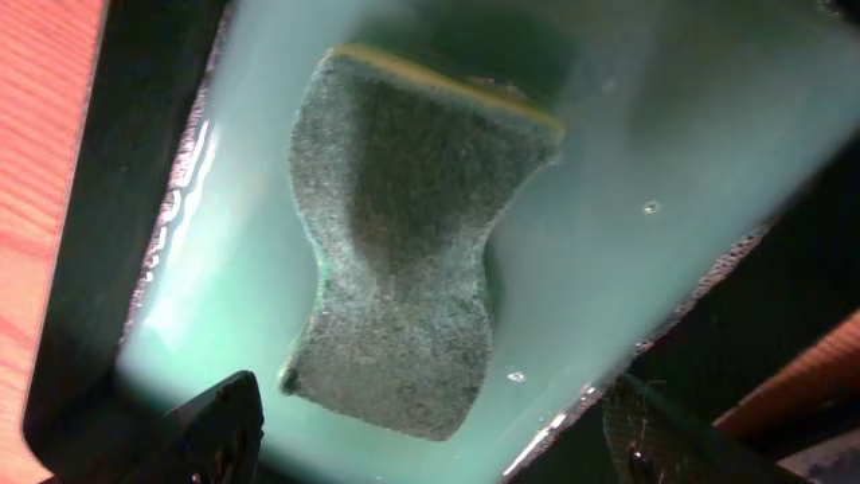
What advance is still needed to bring the fingertips level with the sponge at 403,254? A rough figure will do. Reply in plain English. The remaining forward travel before the fingers are even with the sponge at 403,254 is 0.05 m.
